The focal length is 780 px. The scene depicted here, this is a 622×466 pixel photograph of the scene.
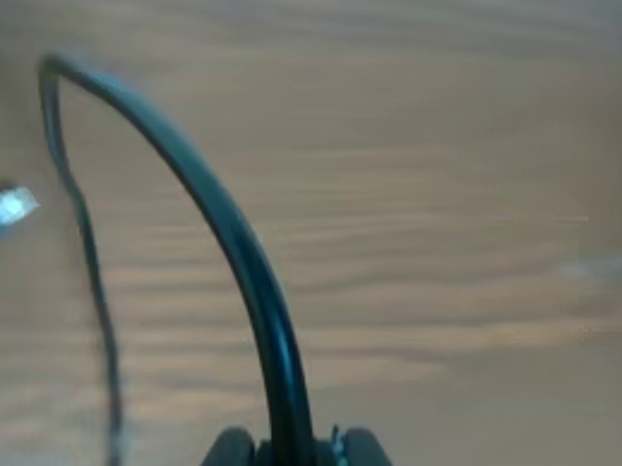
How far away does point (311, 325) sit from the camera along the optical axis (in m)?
0.40

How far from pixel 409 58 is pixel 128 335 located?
0.793 ft

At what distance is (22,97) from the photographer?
35.7 centimetres

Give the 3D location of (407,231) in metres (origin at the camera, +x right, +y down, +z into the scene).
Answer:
(0.054, -0.001, 0.444)

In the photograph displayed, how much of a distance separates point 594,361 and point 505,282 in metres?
0.08

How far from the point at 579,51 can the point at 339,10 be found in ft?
0.66

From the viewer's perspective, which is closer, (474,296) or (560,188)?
(474,296)

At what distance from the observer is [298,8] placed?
446mm

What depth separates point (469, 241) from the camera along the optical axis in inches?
18.30

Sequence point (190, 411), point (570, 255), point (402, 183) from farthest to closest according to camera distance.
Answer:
point (570, 255), point (402, 183), point (190, 411)

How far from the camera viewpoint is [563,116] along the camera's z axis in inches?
20.90

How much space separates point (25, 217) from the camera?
1.134 feet

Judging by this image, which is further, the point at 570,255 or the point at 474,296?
the point at 570,255

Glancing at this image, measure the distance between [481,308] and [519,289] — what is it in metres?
0.03

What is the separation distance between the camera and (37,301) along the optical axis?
340 millimetres

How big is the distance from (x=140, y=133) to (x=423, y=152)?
17.5 centimetres

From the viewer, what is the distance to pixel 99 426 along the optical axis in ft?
1.12

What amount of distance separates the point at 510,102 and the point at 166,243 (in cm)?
25.7

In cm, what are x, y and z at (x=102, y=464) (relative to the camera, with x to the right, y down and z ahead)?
(-9.0, 9.9, 33.8)

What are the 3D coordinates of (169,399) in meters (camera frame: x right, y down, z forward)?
(-0.065, 0.076, 0.358)

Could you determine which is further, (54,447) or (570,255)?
(570,255)

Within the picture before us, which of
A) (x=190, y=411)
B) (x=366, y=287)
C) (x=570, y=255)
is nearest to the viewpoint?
(x=190, y=411)

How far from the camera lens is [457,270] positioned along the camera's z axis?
0.46 metres
